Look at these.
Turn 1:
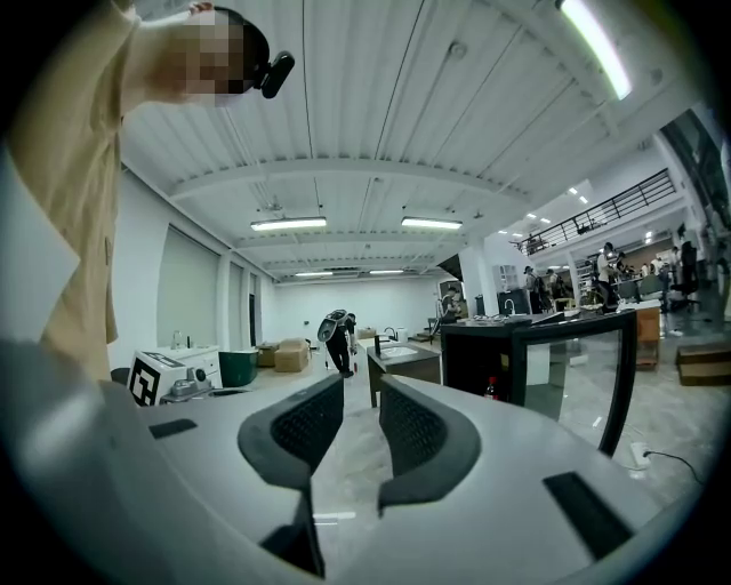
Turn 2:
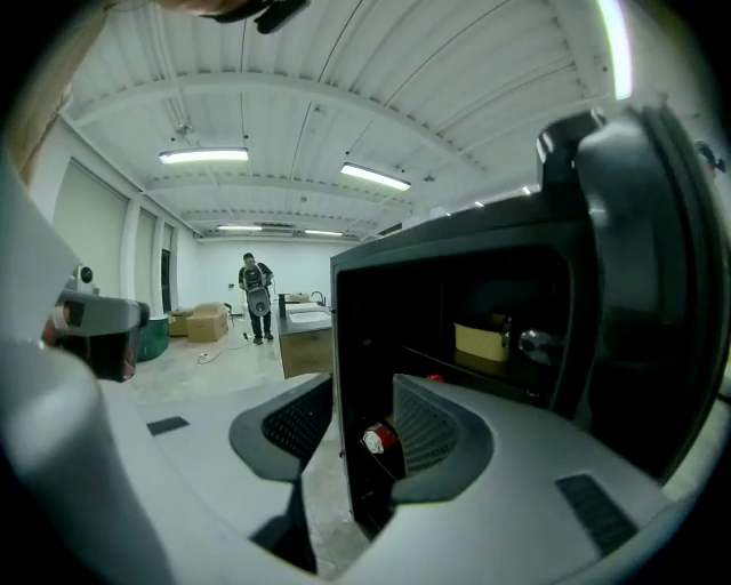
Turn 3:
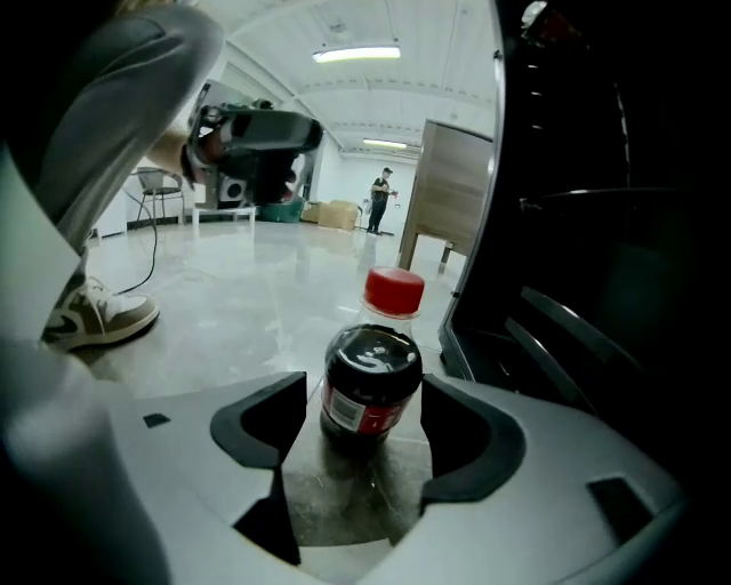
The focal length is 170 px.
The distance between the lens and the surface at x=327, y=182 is 5.07 meters.
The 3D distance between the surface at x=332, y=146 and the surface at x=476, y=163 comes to 5.89 meters.
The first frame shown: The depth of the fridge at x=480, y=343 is 0.72 meters.
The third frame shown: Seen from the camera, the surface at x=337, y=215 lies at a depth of 3.55 meters.
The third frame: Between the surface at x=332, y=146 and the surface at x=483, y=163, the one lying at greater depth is the surface at x=332, y=146.
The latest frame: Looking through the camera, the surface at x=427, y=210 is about 0.77 meters away.
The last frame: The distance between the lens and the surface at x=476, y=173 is 0.65 meters.
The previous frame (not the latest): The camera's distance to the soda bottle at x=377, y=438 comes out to 0.32 meters.
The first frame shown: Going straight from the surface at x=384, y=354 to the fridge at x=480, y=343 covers 1.01 meters.
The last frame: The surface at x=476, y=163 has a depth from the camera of 0.64 meters.
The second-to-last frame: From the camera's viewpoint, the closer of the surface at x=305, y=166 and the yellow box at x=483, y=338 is the yellow box at x=483, y=338.
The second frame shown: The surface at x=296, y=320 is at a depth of 1.17 meters.
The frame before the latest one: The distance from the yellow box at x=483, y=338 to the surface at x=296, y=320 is 1.17 meters.
